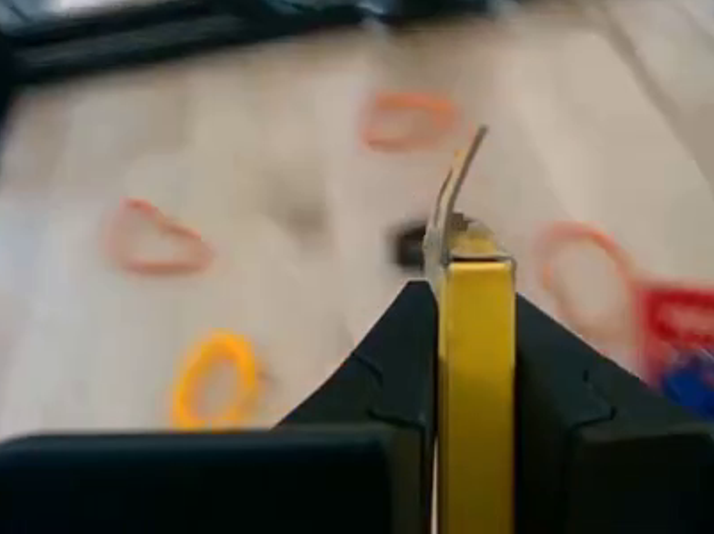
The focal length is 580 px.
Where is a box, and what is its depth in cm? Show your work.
Location: (476, 374)
Opposite edges: (438, 332), (515, 329)
Span in pixels = √((515 - 438)² + (332 - 329)²) = 77 px
Real span ≈ 1.0 cm
Distance = focal length × real span / span in pixels = 580 × 1.0 / 77 = 7.5 cm
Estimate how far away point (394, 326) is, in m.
0.084
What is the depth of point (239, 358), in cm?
30.5
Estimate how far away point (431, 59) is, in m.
0.454
